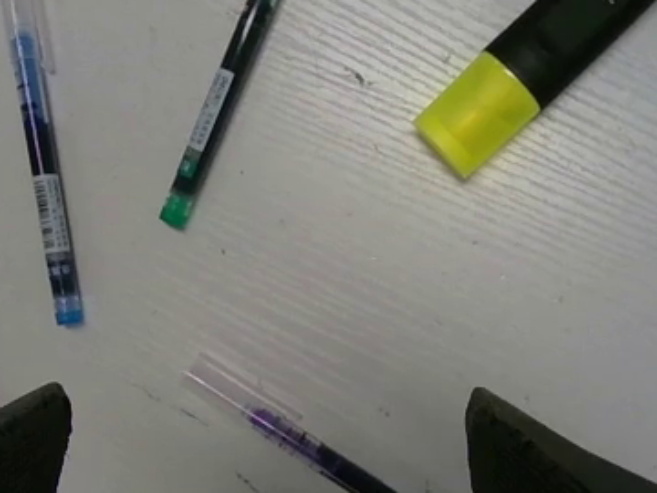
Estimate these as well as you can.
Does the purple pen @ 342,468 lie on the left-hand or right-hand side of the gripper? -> right
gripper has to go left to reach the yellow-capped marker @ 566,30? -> No.
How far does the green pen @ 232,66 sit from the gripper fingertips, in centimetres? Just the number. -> 14.9
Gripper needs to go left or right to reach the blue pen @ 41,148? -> left
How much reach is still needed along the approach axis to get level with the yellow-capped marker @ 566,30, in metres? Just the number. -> 0.130
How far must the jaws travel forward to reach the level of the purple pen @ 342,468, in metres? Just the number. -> 0.042
